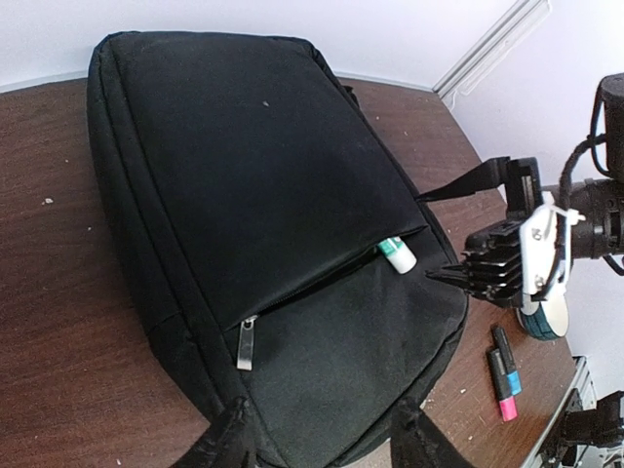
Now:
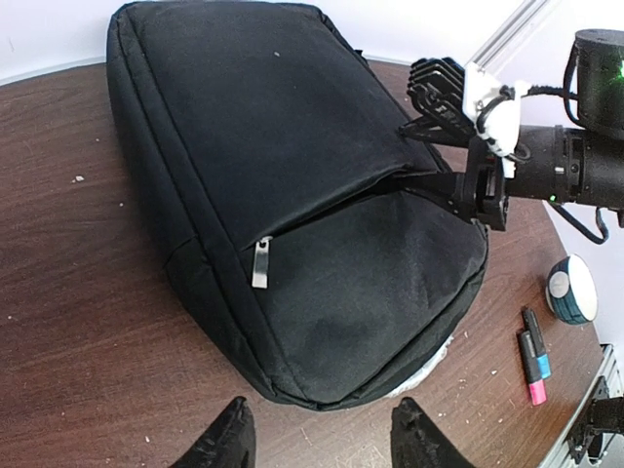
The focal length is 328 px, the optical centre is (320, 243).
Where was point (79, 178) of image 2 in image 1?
[48, 201]
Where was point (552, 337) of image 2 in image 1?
[523, 353]
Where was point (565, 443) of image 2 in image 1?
[538, 456]
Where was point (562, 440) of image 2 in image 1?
[534, 453]
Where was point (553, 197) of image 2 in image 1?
moved
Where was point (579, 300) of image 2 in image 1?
[549, 318]
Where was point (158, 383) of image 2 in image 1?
[127, 408]
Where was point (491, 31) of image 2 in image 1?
[466, 49]
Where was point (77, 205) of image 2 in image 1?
[46, 228]
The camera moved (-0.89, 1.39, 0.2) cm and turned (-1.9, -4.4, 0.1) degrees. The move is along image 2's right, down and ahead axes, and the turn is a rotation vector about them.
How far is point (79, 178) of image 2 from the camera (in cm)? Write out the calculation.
Match in image 1: (48, 201)
Lens distortion: too large to triangulate
Depth ≈ 24.8 cm
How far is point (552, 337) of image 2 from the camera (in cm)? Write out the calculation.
Match in image 1: (523, 353)
Lens distortion: too large to triangulate
Depth ≈ 42.3 cm
